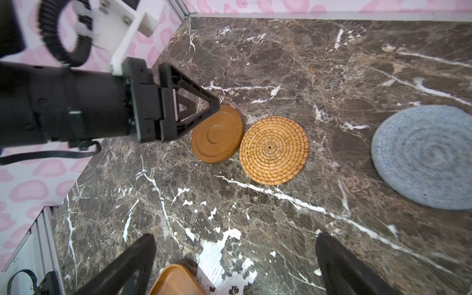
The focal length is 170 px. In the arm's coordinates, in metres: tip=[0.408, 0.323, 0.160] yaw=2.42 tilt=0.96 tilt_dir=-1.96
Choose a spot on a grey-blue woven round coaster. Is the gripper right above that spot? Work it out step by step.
Grey-blue woven round coaster: at (421, 140)
Where the gripper would land: (280, 232)
Error right in the picture ≈ 0.168 m
Error up in the picture ≈ 0.088 m
Picture right, in the arm's axes = (cos(yaw), sin(yaw)) = (cos(2.42), sin(2.42)) = (-0.751, 0.661)
Picture up, in the arm's axes = (-sin(yaw), cos(yaw)) = (-0.661, -0.751)
Move = error right · picture right + error up · picture up = 0.168 · (-0.751, 0.661) + 0.088 · (-0.661, -0.751) = (-0.184, 0.045) m
Goal = tip + move = (0.408, 0.323) + (-0.184, 0.045) = (0.224, 0.368) m
Length of the move = √((-0.184)² + 0.045²) = 0.189 m
Lined up (within 0.02 m)? 0.189 ≥ 0.02, so no
